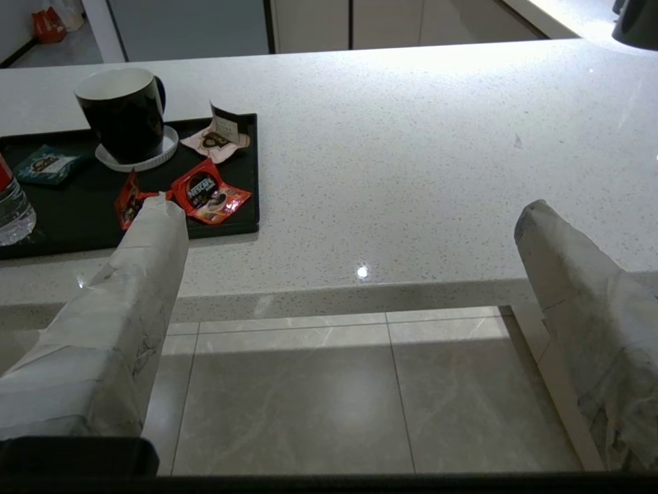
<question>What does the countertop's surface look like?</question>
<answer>It is pale and glossy with fine speckles.</answer>
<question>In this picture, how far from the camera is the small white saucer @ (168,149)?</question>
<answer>21.7 inches.</answer>
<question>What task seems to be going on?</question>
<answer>The robot seems to be getting ready to handle or tidy items on a counter.</answer>
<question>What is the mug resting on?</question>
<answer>The mug is on a small white saucer.</answer>
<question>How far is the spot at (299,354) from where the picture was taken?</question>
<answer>52.8 inches.</answer>
